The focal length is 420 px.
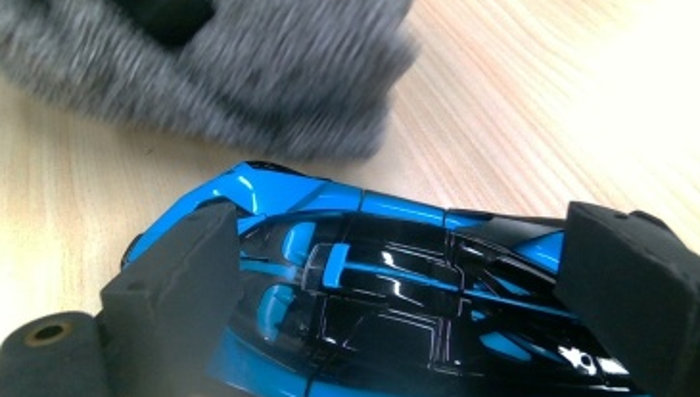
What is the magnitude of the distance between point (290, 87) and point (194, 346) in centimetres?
7.6

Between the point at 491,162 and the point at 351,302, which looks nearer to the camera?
the point at 351,302

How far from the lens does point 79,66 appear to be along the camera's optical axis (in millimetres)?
122

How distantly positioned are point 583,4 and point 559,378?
0.225 meters

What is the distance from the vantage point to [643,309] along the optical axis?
0.217 ft

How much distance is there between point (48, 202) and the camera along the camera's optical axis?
15.1 cm

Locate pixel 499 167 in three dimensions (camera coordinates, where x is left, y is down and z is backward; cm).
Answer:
(-5.8, -1.2, -15.9)

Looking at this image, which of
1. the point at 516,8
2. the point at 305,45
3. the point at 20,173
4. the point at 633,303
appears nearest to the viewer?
the point at 633,303

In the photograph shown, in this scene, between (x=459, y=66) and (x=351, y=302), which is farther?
(x=459, y=66)

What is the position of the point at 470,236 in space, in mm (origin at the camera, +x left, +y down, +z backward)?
(-28, 9, -94)

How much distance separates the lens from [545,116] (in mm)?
176

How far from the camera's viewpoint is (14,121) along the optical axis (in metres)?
0.175

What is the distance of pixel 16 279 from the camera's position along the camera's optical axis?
0.133 metres

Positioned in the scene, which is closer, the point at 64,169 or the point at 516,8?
the point at 64,169

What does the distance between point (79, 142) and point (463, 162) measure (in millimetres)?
152

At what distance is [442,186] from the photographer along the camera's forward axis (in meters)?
0.154

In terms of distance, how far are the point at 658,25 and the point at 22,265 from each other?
0.995ft

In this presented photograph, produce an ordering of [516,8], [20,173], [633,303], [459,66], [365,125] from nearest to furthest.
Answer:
1. [633,303]
2. [365,125]
3. [20,173]
4. [459,66]
5. [516,8]

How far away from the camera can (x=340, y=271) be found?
0.296 feet

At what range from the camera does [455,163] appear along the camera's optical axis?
16.1cm

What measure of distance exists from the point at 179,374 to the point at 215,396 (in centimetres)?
2.4

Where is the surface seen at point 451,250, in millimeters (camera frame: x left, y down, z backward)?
(-23, 12, -94)

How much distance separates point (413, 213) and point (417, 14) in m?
0.161
